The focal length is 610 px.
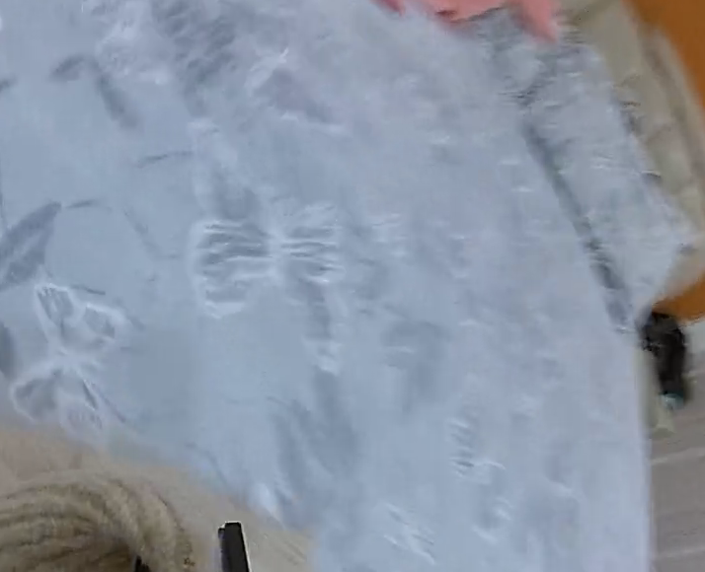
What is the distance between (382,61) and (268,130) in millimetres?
342

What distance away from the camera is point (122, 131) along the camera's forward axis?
0.313 meters

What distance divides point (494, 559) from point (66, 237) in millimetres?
445

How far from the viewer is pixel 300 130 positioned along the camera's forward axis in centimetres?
47.5

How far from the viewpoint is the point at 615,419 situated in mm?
1131

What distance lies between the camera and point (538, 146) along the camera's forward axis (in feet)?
4.267

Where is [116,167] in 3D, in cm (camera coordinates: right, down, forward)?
(-12.0, -6.5, 29.9)

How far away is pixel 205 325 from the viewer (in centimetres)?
31.1

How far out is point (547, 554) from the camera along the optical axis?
2.025ft

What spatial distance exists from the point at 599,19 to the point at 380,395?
5.125 ft

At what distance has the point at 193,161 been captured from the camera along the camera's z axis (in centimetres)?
35.2

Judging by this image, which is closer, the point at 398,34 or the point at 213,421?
the point at 213,421

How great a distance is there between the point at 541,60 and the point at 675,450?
158.7 cm

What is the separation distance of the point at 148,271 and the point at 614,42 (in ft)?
5.532

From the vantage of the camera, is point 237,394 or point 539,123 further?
point 539,123

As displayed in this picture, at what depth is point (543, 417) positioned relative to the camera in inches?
28.69

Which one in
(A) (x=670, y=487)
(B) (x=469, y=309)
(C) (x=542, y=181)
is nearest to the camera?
(B) (x=469, y=309)

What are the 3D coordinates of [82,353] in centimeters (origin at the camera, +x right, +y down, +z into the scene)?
(-11.5, 2.8, 24.2)

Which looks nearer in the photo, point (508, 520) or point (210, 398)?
point (210, 398)

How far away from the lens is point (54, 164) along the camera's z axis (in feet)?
0.874

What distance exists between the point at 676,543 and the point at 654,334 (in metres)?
0.797

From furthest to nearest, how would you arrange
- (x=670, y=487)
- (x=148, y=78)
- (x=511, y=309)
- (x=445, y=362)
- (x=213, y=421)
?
(x=670, y=487), (x=511, y=309), (x=445, y=362), (x=148, y=78), (x=213, y=421)

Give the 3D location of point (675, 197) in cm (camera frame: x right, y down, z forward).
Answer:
(103.3, -30.8, 171.8)
